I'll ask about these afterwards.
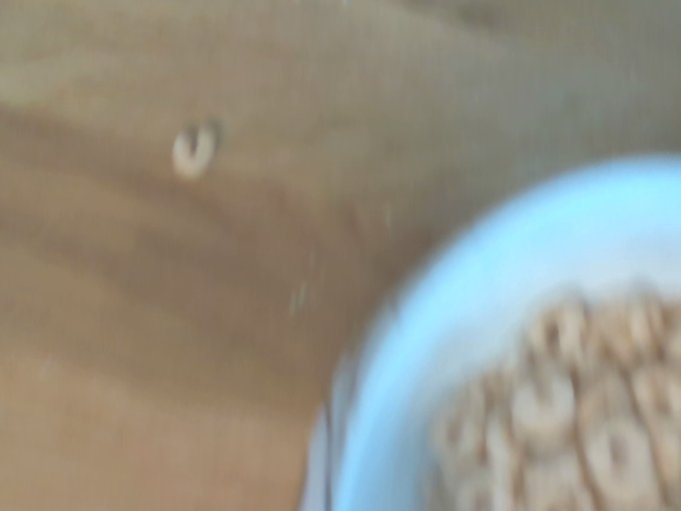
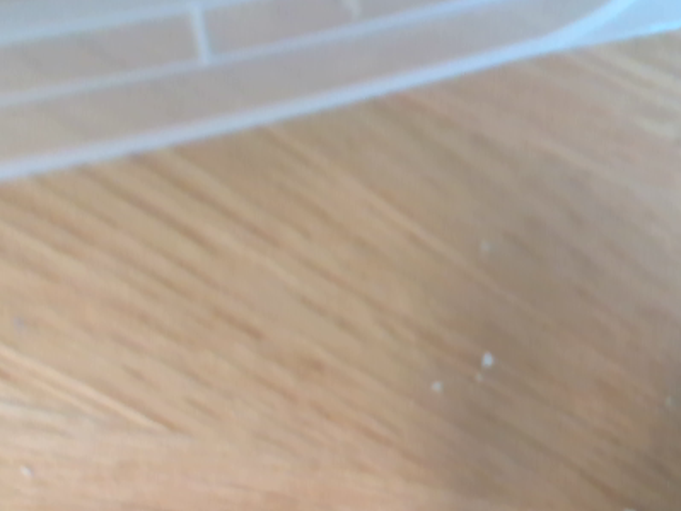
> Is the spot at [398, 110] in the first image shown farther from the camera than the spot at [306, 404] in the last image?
yes
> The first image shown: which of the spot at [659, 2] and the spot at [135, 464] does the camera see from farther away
the spot at [659, 2]
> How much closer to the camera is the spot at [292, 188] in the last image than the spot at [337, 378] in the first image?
8.0 centimeters
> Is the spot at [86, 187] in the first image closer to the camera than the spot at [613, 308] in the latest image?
no
